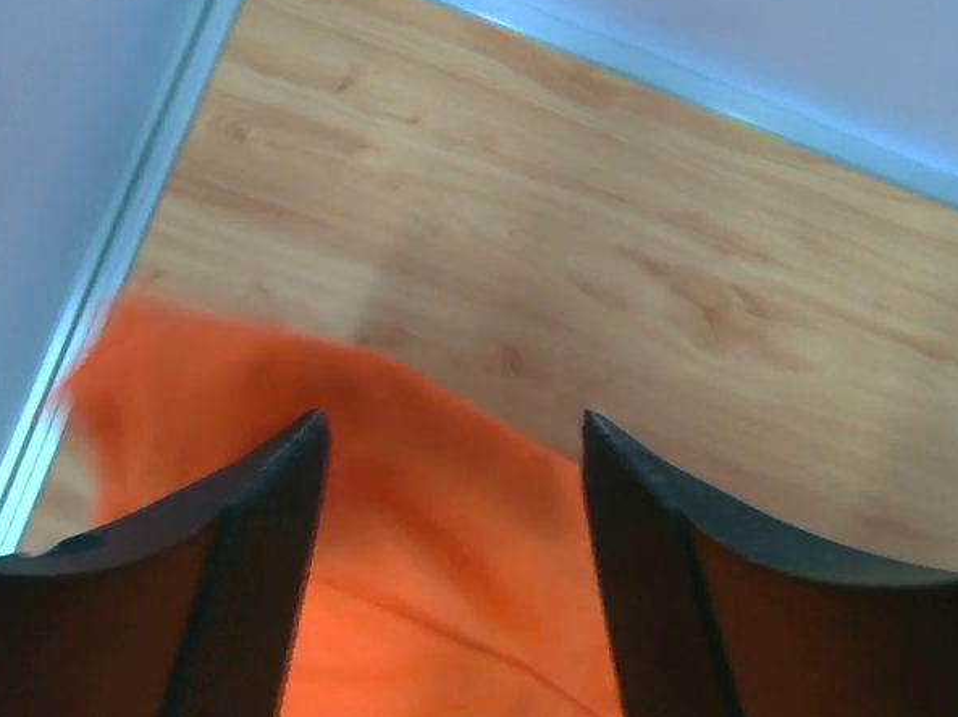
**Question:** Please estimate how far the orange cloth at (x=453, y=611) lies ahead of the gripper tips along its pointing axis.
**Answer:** 67 millimetres forward.

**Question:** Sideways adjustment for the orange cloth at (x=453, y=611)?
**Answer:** Should be 3 millimetres to the left.

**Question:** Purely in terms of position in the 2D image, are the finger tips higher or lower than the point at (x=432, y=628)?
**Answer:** The finger tips are higher in the 2D image.

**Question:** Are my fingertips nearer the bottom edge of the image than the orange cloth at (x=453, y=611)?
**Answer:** No.

